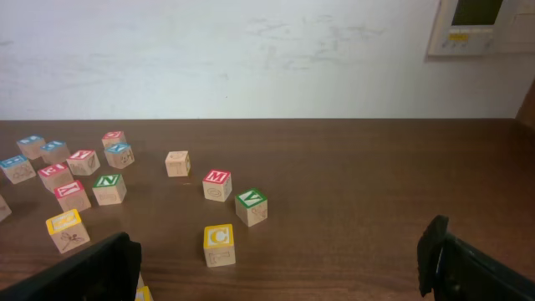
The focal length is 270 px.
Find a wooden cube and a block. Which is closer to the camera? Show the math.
Wooden cube: at (68, 232), depth ≈ 30.0 cm
Block: at (218, 181), depth ≈ 36.8 cm
Compare the depths: 30.0 < 36.8
Closer: wooden cube
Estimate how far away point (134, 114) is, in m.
0.626
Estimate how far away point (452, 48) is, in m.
0.544
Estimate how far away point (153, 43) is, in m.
0.548
